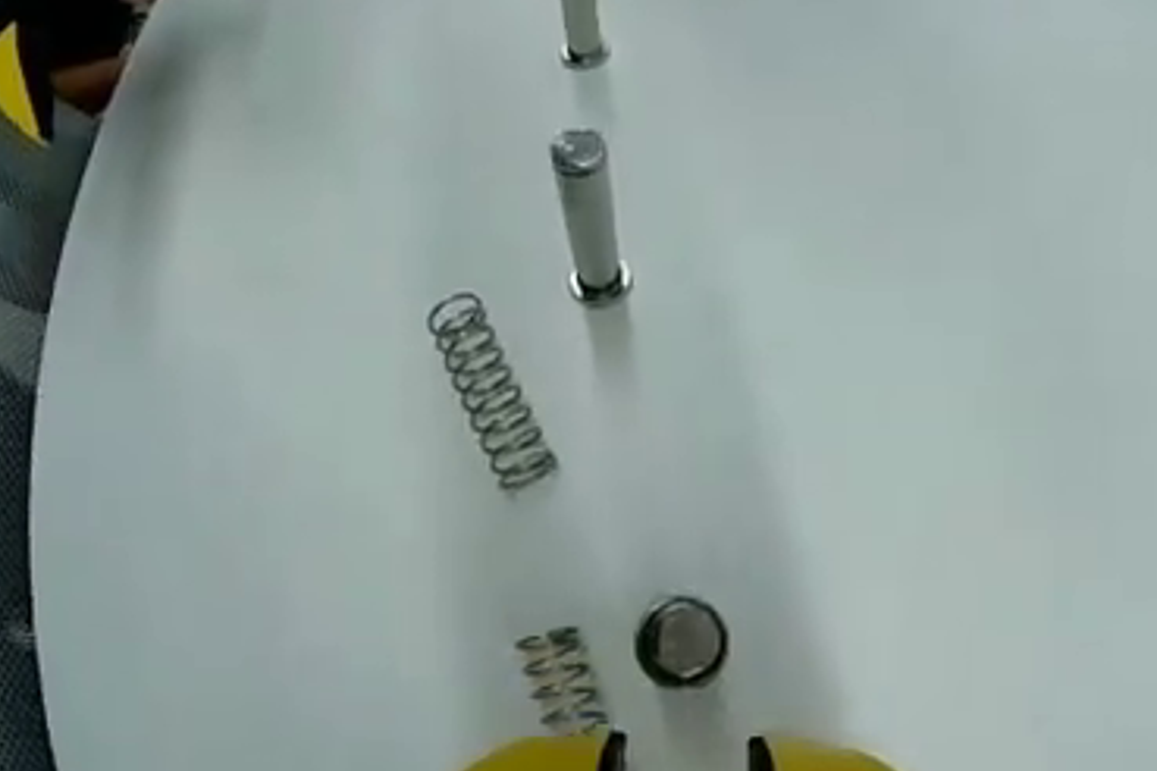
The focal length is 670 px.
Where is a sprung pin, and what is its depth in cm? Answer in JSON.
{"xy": [681, 644], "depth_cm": 15.6}
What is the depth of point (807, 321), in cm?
17.9
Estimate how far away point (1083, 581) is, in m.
0.161
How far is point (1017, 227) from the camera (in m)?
0.191
